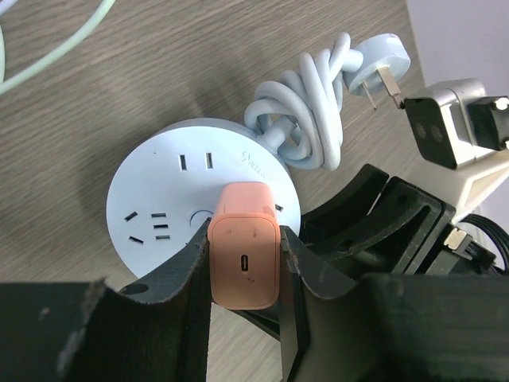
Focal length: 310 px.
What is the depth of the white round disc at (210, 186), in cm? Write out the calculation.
Actual span: about 9.1 cm
Edges: (107, 215), (283, 167)
Apparent span = sqrt((283 - 107)^2 + (215 - 167)^2) = 182 px
Distance = focal length * actual span / apparent span = 310 * 9.1 / 182 = 15.5 cm
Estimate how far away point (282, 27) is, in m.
0.246
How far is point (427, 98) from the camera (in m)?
0.156
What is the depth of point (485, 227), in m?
0.155
